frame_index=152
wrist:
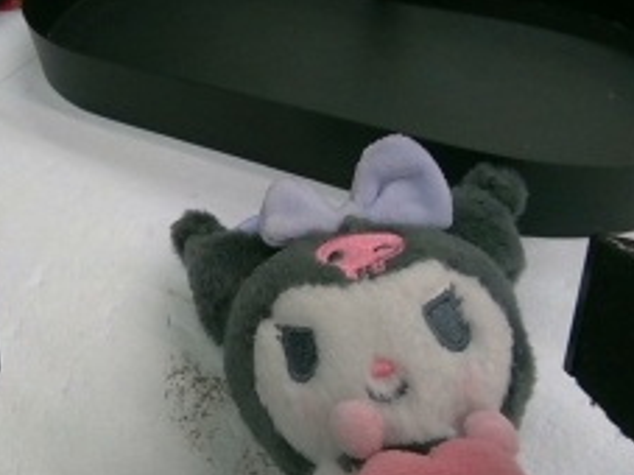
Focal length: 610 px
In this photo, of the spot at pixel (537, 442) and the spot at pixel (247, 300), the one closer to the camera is the spot at pixel (247, 300).
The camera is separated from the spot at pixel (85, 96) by 23.7 cm.
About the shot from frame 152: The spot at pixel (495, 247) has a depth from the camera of 15.4 cm.
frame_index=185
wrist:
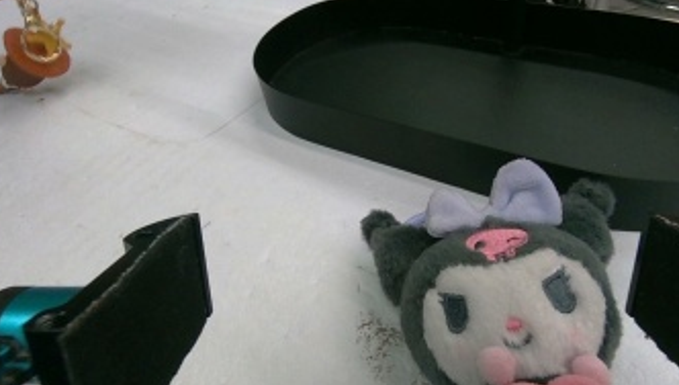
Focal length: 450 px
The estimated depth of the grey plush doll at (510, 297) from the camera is 11.3 cm.
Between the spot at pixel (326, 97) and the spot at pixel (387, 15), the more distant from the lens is the spot at pixel (387, 15).
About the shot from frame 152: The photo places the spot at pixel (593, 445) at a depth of 15.8 cm.
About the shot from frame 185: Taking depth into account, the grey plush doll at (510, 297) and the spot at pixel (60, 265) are 20.9 cm apart.
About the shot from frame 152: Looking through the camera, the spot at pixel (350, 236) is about 13.7 cm away.
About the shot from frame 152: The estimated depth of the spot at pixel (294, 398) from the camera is 11.5 cm.
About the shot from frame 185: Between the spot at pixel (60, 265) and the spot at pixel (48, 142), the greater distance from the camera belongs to the spot at pixel (48, 142).
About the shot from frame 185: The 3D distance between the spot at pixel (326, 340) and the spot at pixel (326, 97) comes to 17.4 cm.
